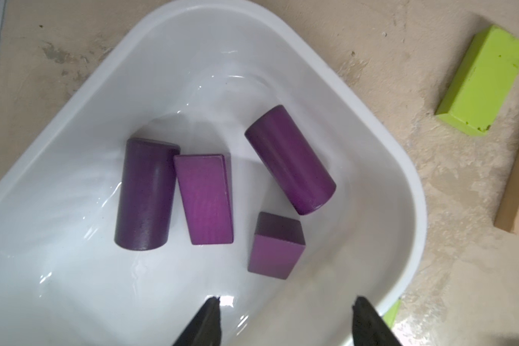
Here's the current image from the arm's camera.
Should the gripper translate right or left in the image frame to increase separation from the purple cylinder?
right
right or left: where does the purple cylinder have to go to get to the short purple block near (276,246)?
right
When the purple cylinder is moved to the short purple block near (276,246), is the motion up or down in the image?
down
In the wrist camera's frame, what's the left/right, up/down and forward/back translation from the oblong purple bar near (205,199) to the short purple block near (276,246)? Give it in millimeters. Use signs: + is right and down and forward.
+45, +24, -10
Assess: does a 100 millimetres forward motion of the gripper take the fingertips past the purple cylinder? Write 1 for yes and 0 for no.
1
